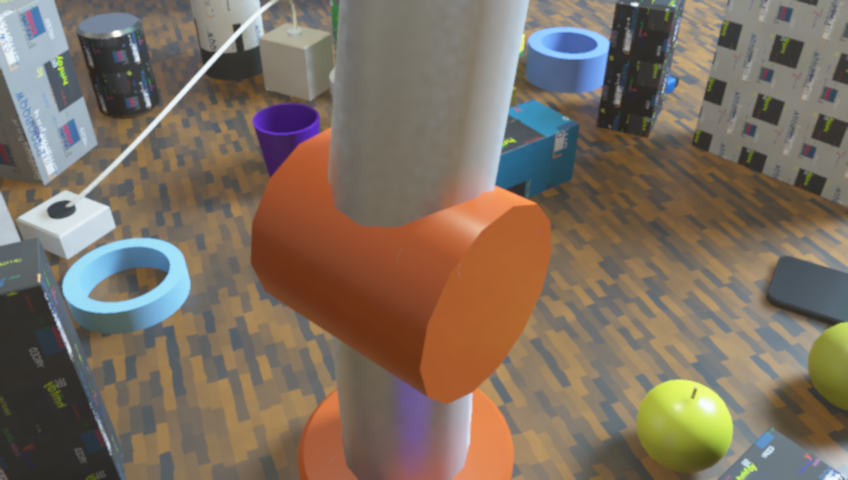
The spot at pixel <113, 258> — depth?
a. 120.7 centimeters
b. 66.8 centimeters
b.
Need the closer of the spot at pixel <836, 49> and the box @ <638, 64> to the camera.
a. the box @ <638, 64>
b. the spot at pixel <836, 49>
b.
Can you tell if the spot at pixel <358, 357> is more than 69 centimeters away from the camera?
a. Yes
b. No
b.
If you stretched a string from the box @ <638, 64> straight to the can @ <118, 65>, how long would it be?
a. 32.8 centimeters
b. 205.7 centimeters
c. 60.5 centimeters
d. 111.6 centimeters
c.
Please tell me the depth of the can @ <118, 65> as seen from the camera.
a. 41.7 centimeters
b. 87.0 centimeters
b.
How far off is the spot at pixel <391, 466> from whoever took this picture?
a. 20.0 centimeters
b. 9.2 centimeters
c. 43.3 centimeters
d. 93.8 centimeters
c.
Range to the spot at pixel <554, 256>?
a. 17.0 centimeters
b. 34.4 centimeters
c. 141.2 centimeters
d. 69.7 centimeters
d.
